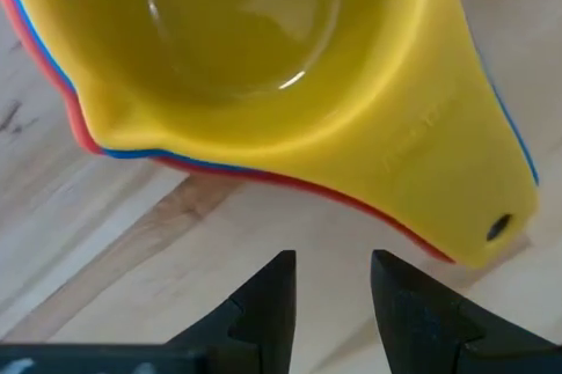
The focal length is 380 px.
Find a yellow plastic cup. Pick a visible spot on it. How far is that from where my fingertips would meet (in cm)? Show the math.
Where the fingertips would meet: pixel (338, 269), depth ≈ 11.0 cm
Yellow plastic cup: pixel (349, 130), depth ≈ 7.2 cm
Ahead = object depth - fingertip depth = 7.2 - 11.0 = -3.8 cm
Right of the fingertips ≈ -0.1 cm
Down from the fingertips ≈ -3.3 cm
Distance = sqrt(ahead^2 + right^2 + down^2) = sqrt((-3.8)^2 + (-0.1)^2 + (-3.3)^2) = 5.0 cm
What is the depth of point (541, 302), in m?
0.188
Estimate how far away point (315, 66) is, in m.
0.120
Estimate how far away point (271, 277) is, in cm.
8.5
